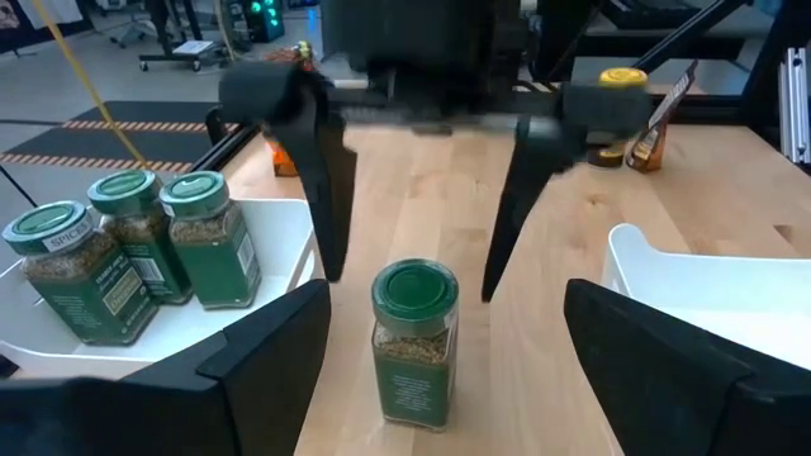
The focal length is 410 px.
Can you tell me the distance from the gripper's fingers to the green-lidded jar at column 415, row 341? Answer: Around 10.4cm.
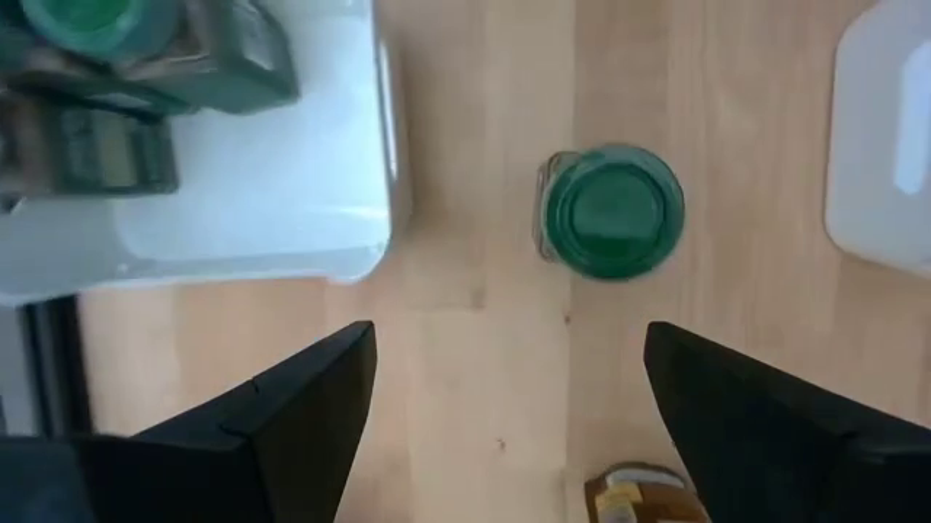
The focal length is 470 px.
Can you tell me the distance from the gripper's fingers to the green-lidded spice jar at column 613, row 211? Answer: Around 6.6cm.
